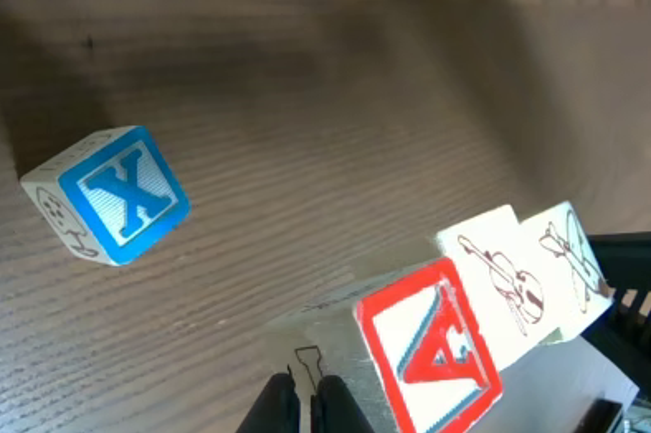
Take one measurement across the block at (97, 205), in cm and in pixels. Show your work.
True size ~ 3.9 cm
Edge pixels: (55, 232), (166, 163)
Apparent size = sqrt((166 - 55)**2 + (232 - 163)**2) = 131 px
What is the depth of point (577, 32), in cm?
47.4
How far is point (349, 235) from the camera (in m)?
0.263
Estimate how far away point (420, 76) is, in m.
0.301
